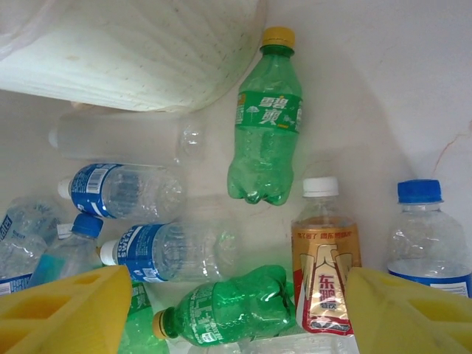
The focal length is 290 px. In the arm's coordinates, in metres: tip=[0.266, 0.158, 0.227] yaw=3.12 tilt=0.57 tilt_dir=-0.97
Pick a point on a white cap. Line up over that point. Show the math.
White cap: pixel (325, 186)
Spot straight below the gripper: (307, 213)
Error right in the picture ≈ 0.015 m
Error up in the picture ≈ 0.024 m
Picture right, in the arm's axes = (cos(yaw), sin(yaw)) = (cos(3.12), sin(3.12)) = (-1.000, 0.022)
Picture up, in the arm's axes = (-sin(yaw), cos(yaw)) = (-0.022, -1.000)
Move = error right × picture right + error up × picture up = 0.015 × (-1.000, 0.022) + 0.024 × (-0.022, -1.000) = (-0.016, -0.024) m
New position = tip + move = (0.266, 0.158) + (-0.016, -0.024) = (0.250, 0.134) m
Distance to move = √((-0.016)² + (-0.024)²) = 0.029 m
Already lined up (within 0.02 m)? 0.029 ≥ 0.02, so no
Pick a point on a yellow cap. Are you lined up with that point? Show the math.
Yellow cap: pixel (282, 36)
Spot straight below the gripper: (307, 213)
Error right in the picture ≈ -0.021 m
Error up in the picture ≈ 0.158 m
Picture right, in the arm's axes = (cos(yaw), sin(yaw)) = (cos(3.12), sin(3.12)) = (-1.000, 0.022)
Picture up, in the arm's axes = (-sin(yaw), cos(yaw)) = (-0.022, -1.000)
Move = error right × picture right + error up × picture up = -0.021 × (-1.000, 0.022) + 0.158 × (-0.022, -1.000) = (0.018, -0.158) m
New position = tip + move = (0.266, 0.158) + (0.018, -0.158) = (0.284, 0.000) m
Distance to move = √(0.018² + (-0.158)²) = 0.159 m
Lined up (within 0.02 m)? 0.159 ≥ 0.02, so no
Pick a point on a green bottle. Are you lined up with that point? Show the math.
Green bottle: pixel (246, 306)
Spot straight below the gripper: (307, 213)
Error right in the picture ≈ -0.054 m
Error up in the picture ≈ -0.089 m
Picture right, in the arm's axes = (cos(yaw), sin(yaw)) = (cos(3.12), sin(3.12)) = (-1.000, 0.022)
Picture up, in the arm's axes = (-sin(yaw), cos(yaw)) = (-0.022, -1.000)
Move = error right × picture right + error up × picture up = -0.054 × (-1.000, 0.022) + (-0.089) × (-0.022, -1.000) = (0.056, 0.088) m
New position = tip + move = (0.266, 0.158) + (0.056, 0.088) = (0.322, 0.246) m
Distance to move = √(0.056² + 0.088²) = 0.104 m
Lined up (within 0.02 m)? 0.104 ≥ 0.02, so no
